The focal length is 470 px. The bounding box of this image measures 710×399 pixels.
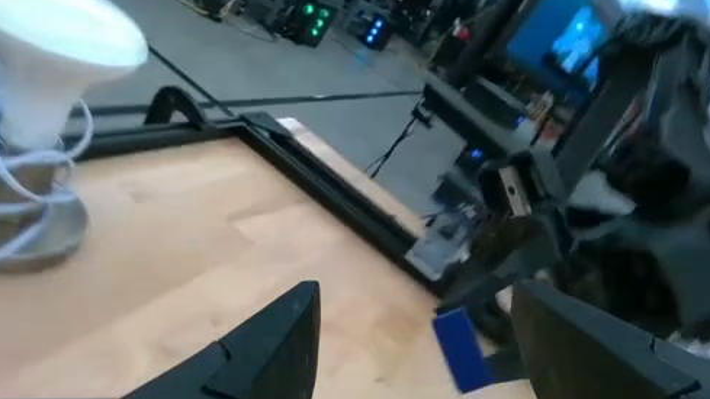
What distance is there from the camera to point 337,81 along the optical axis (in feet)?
14.450

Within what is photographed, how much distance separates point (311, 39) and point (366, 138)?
5.655 ft

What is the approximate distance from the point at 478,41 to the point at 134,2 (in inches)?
117.89

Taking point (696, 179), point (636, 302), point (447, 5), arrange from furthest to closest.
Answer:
point (447, 5) → point (696, 179) → point (636, 302)

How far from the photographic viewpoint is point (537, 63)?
0.933 m

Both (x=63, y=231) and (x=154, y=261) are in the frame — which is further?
(x=154, y=261)

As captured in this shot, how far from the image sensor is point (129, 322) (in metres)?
0.330

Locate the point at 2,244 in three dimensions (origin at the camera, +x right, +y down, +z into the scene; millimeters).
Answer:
(-227, 29, 307)

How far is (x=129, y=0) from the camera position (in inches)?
126.32

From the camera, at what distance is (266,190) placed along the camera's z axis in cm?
56.8

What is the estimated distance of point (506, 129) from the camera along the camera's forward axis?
98.3 cm

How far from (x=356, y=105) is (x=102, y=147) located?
12.392 ft

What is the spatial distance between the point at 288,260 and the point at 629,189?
31.5cm

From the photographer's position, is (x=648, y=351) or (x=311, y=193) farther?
(x=311, y=193)

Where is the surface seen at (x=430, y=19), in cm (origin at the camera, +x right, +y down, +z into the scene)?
(84.7, -200.8, 527.2)

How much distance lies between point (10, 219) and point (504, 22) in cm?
93.1

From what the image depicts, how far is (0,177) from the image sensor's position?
0.287 metres

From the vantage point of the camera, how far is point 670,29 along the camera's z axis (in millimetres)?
452

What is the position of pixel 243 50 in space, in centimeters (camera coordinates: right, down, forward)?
(-85.6, -114.8, 367.3)

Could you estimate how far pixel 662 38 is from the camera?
18.05 inches

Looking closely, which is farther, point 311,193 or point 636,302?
point 311,193

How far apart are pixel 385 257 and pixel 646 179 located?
33.0cm

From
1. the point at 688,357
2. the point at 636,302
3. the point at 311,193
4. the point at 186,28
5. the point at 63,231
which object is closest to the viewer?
the point at 688,357
